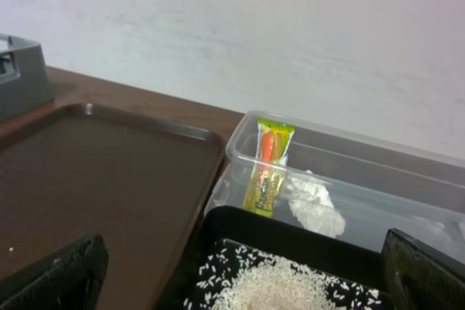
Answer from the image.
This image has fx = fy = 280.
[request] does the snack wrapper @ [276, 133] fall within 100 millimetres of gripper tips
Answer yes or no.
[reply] no
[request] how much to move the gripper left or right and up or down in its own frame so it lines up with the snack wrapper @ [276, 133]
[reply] right: 4.6 centimetres, down: 5.0 centimetres
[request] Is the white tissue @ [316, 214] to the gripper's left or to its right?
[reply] right
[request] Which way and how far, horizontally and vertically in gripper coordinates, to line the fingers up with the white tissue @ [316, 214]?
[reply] right: 9.0 centimetres, down: 13.0 centimetres
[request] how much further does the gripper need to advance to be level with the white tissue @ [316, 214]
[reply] 19.7 centimetres
